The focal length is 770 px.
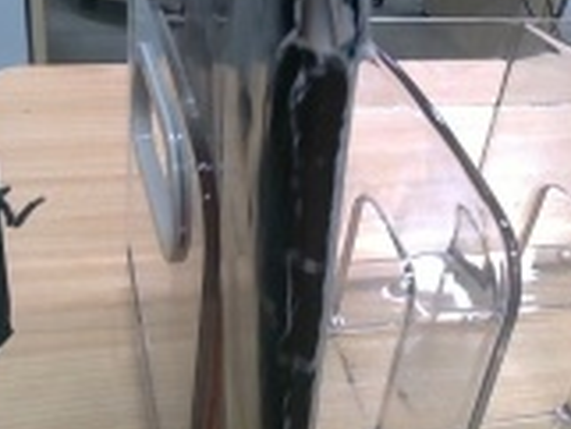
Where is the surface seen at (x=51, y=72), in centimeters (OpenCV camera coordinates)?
(-15.4, -9.3, 49.2)

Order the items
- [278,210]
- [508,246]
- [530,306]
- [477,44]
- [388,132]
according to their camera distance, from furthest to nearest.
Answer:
1. [530,306]
2. [477,44]
3. [388,132]
4. [508,246]
5. [278,210]

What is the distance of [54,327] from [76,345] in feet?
0.043

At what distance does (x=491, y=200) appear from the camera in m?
0.197

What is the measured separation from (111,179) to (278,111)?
1.151 ft

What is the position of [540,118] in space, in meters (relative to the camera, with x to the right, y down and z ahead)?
(0.113, -0.043, 0.345)

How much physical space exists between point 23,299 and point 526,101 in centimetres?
23.4

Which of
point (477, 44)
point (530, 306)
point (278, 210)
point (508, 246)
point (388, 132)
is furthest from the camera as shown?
point (530, 306)

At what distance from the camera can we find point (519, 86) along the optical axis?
33.3 cm

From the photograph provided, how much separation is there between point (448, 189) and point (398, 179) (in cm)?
3.6

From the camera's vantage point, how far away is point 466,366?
0.713 ft

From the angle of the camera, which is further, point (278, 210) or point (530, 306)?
point (530, 306)

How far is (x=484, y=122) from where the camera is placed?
1.113 ft

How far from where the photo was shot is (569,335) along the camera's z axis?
1.151 feet

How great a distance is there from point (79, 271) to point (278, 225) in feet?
0.952

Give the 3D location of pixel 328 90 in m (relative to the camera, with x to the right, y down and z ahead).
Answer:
(0.004, -0.011, 0.066)

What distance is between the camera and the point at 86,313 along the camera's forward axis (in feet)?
1.069

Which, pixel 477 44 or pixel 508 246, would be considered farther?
pixel 477 44

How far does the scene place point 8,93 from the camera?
1.521ft

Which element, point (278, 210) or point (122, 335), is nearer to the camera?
point (278, 210)

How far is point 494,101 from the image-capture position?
334mm

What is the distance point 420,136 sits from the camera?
0.760 feet

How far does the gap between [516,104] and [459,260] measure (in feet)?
0.475
